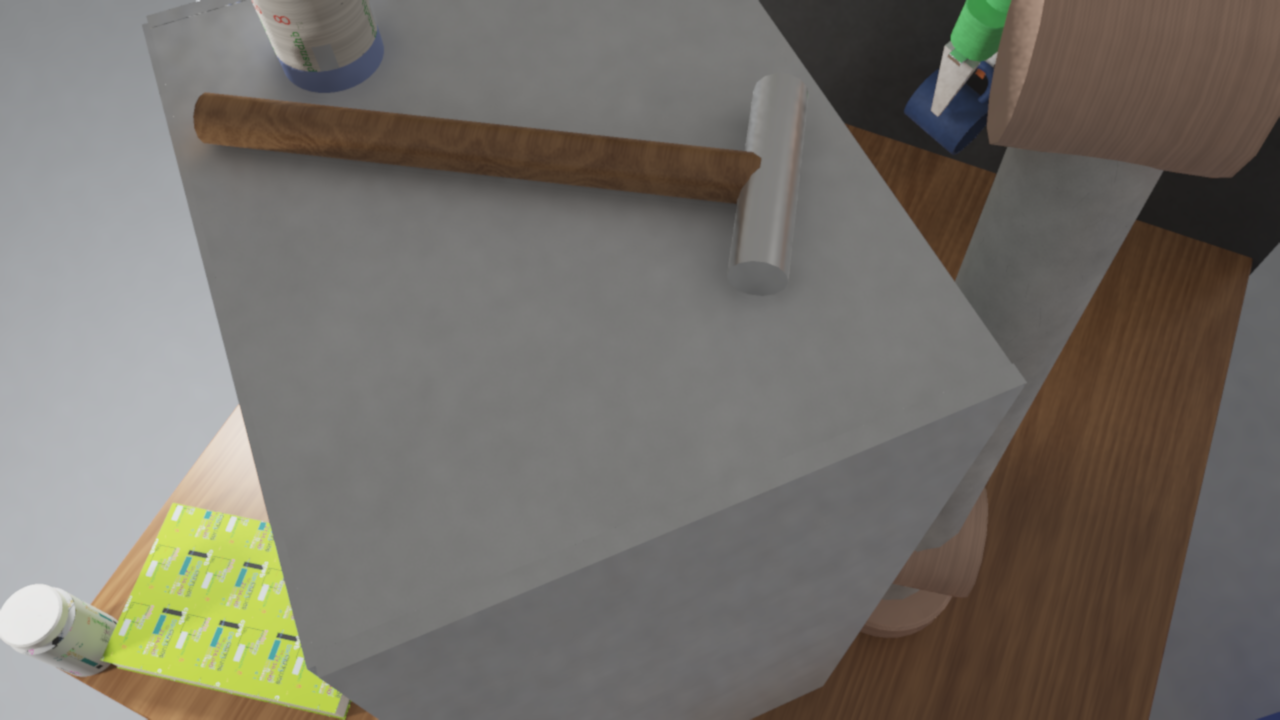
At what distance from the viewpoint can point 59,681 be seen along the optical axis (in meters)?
1.688

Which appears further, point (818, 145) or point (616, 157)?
point (818, 145)

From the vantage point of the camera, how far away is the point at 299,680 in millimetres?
965

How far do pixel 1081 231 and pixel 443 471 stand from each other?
14.70 inches

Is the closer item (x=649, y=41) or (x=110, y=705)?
(x=649, y=41)

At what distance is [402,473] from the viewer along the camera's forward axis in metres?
0.414

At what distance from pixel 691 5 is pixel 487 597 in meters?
0.334

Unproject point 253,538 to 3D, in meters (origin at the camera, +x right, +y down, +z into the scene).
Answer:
(-0.398, 0.184, 1.036)

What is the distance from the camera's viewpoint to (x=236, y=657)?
977mm

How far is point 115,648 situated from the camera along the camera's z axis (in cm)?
98.4

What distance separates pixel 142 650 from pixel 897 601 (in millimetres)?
740

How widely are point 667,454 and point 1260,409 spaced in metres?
1.862

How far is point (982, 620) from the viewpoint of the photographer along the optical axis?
1012mm

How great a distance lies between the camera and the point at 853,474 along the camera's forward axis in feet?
1.429

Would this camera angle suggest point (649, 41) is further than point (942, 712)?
No

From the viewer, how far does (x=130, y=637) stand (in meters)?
0.989

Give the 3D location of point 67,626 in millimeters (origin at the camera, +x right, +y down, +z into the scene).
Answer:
(-527, 245, 926)
